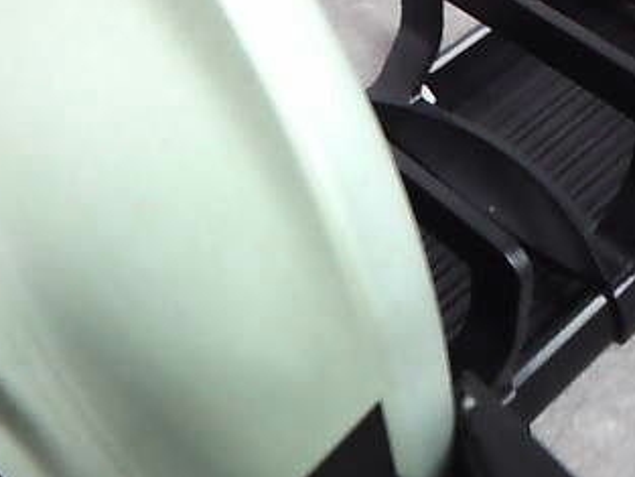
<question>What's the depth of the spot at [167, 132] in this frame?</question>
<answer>Roughly 14 centimetres</answer>
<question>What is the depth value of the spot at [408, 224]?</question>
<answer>Roughly 10 centimetres</answer>
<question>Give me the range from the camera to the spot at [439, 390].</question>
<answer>Roughly 10 centimetres</answer>
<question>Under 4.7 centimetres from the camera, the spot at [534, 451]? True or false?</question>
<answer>False</answer>
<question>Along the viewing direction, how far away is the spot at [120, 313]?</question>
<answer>Roughly 17 centimetres</answer>
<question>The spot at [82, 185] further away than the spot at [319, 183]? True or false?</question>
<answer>True</answer>
